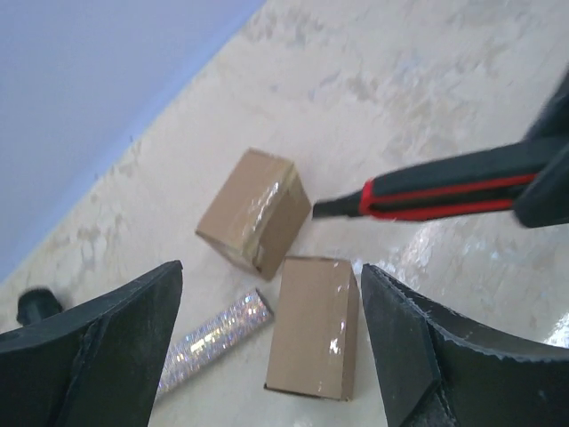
What distance is pixel x=451, y=105 from the camera at? I need it in inches.
18.3 inches
how far away is pixel x=345, y=387 from pixel x=388, y=41
I need it in inches.
20.4 inches
Camera distance of pixel x=345, y=387? I need it in inches.
10.7 inches
how far away is pixel x=451, y=105 from pixel x=237, y=413
I need it in inches.
18.1 inches
Give me the range from the camera to pixel x=237, y=413. I need it in inches.
14.2 inches
In this image, which is closer: pixel x=322, y=380 or pixel x=388, y=41?
pixel x=322, y=380
As seen in the photo, which lies farther from the camera: pixel x=206, y=387 or pixel x=364, y=280?
pixel x=206, y=387
